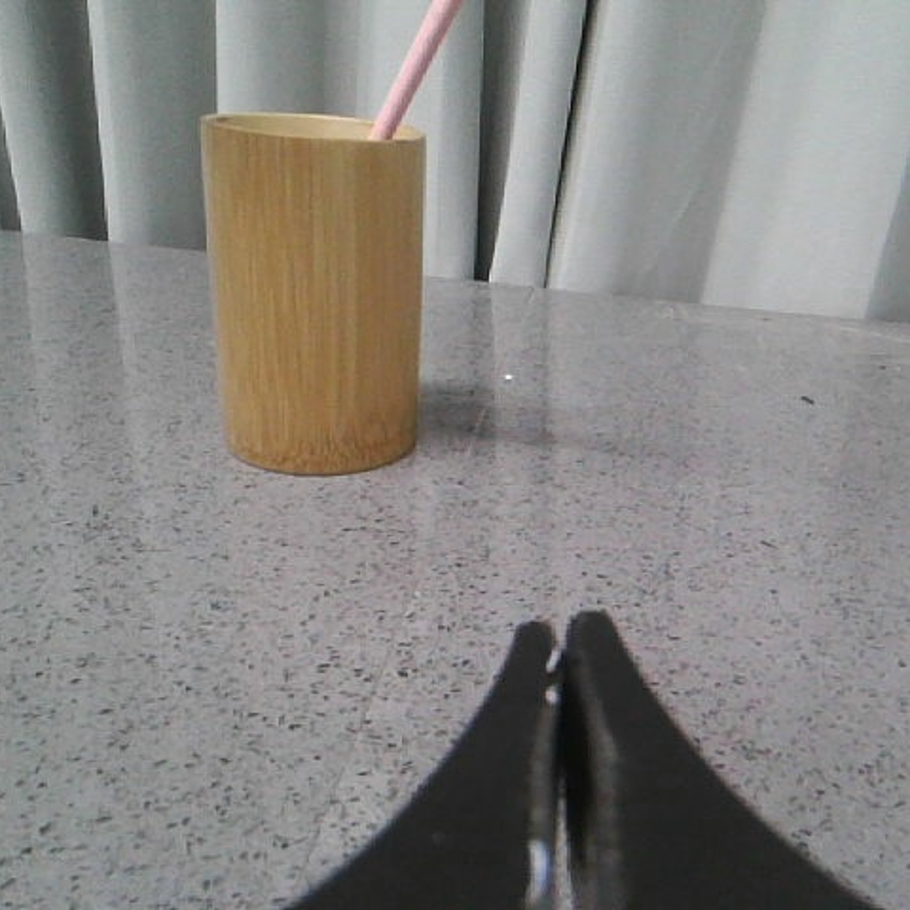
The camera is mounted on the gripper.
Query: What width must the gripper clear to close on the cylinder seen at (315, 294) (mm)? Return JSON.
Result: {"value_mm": 75}
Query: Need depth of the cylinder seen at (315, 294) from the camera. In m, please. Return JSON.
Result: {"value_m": 0.334}
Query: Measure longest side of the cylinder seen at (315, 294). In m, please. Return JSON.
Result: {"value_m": 0.147}
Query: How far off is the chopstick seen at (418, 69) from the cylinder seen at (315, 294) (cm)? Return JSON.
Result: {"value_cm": 8.5}
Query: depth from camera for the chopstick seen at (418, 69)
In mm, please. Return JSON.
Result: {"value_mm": 316}
